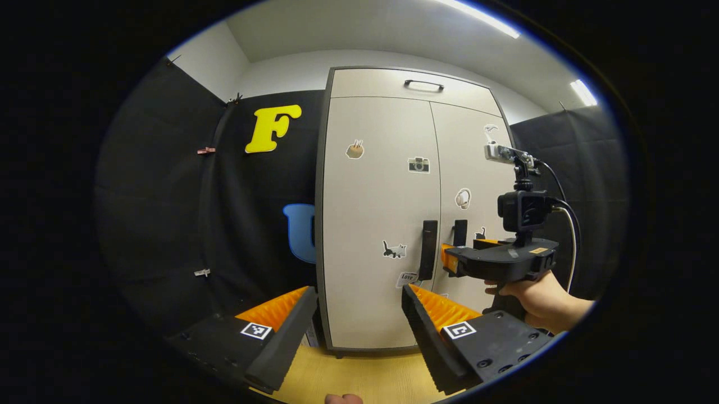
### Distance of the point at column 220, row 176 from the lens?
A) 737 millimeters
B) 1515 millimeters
A)

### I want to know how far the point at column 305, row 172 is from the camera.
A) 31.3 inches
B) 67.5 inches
A)

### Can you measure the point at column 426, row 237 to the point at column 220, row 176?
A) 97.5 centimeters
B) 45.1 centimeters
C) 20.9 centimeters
A)

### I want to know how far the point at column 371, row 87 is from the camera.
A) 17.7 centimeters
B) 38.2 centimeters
B)

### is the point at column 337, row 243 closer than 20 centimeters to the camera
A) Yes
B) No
B)

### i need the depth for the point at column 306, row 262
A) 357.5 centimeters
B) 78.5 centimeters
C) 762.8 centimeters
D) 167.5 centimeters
B)

